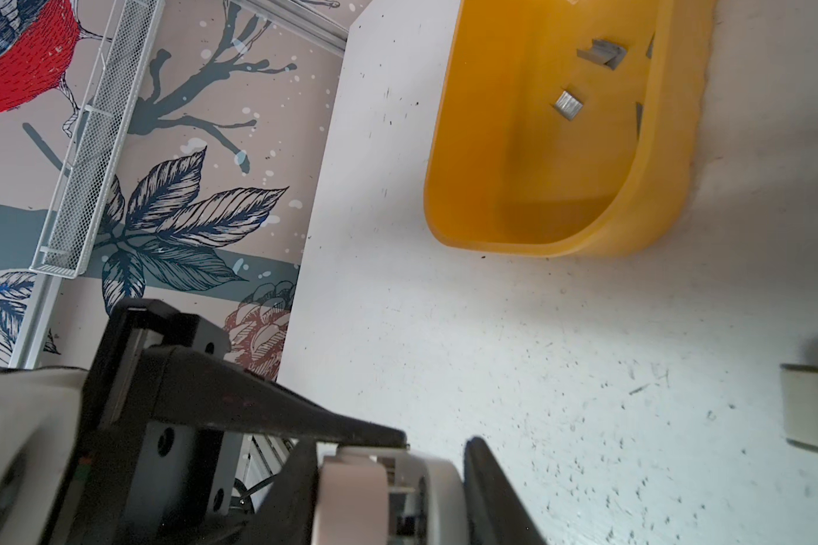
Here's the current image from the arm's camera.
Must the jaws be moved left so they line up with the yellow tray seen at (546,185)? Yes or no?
no
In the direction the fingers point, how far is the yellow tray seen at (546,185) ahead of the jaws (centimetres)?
20.4 centimetres
